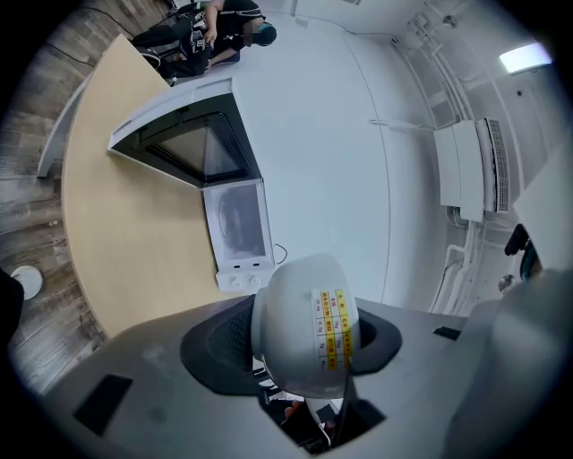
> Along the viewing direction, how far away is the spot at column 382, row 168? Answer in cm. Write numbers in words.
one hundred five centimetres
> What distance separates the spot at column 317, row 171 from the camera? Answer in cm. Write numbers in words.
ninety-nine centimetres
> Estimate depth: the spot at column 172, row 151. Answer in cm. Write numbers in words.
twenty centimetres
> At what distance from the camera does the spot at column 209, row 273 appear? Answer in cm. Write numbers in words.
forty-three centimetres
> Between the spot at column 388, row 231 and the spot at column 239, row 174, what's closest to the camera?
the spot at column 239, row 174
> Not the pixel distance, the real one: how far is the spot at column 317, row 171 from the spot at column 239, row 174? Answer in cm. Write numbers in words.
seventy-seven centimetres
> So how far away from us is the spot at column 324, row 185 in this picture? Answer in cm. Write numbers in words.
one hundred one centimetres
